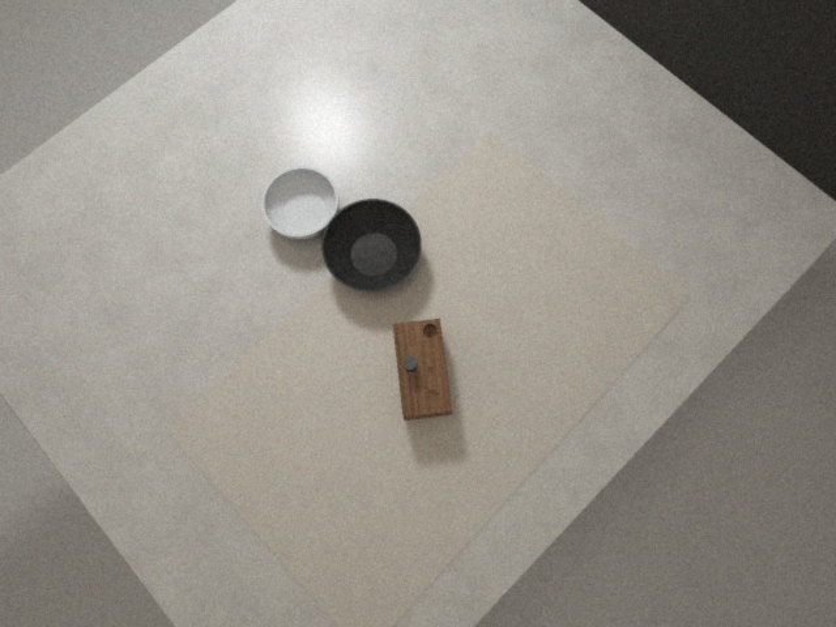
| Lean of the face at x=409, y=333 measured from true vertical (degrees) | 90 |
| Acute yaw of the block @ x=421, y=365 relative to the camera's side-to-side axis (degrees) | 83 |
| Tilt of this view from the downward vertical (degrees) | 16 |
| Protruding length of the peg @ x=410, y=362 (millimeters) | 21 |
